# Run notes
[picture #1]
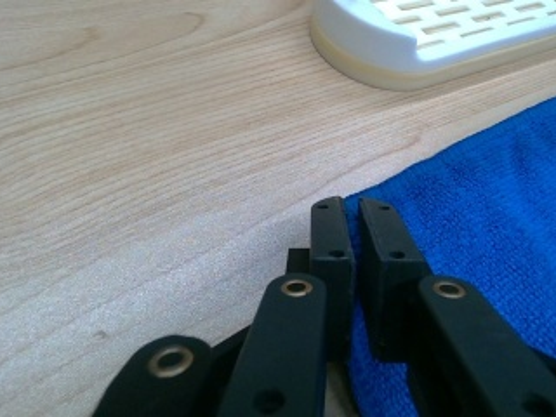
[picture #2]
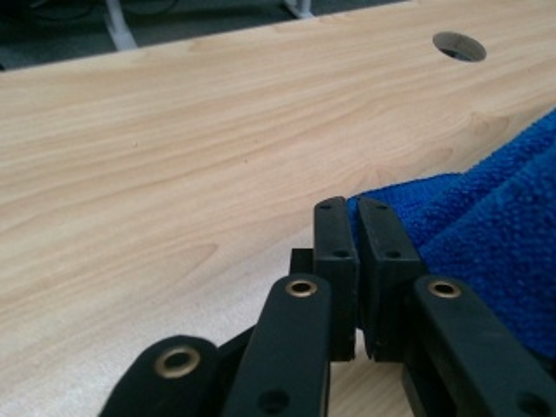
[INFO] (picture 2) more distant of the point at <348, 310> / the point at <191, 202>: the point at <191, 202>
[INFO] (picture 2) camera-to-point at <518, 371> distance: 4.8 cm
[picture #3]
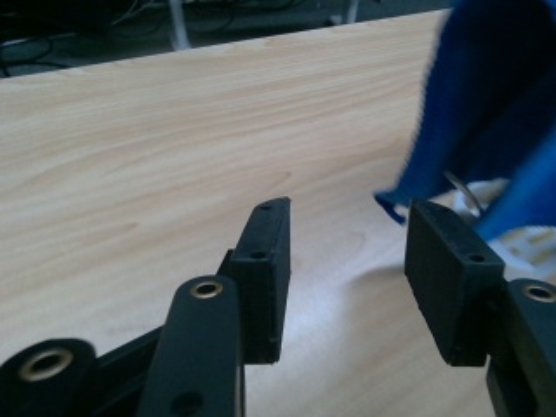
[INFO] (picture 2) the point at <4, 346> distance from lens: 15.2 cm
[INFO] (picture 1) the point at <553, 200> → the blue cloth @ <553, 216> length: 1.1 cm
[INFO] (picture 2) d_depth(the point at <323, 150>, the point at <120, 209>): 3.6 cm
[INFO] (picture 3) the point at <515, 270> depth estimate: 19.9 cm
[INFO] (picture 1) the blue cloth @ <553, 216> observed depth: 12.1 cm
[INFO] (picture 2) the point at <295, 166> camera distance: 22.0 cm
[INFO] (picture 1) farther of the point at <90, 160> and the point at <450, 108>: the point at <450, 108>
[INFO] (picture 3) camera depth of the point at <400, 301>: 19.4 cm
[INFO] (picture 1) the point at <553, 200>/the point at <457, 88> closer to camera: the point at <553, 200>
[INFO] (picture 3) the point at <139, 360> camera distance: 6.4 cm
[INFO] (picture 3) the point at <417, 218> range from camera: 9.1 cm
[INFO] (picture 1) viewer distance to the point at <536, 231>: 11.0 cm
